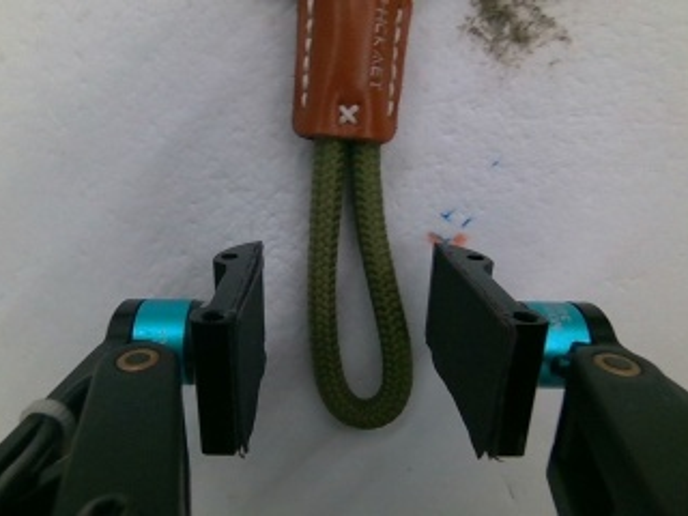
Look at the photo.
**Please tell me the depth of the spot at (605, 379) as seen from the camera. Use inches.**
I'd estimate 3in.

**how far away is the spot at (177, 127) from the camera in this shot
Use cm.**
Its depth is about 11cm.

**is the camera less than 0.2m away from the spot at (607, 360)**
yes

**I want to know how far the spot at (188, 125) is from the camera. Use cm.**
Its depth is about 11cm.

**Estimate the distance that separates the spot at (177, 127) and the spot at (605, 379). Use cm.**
They're about 10cm apart.

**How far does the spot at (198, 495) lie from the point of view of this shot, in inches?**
That's 5in.

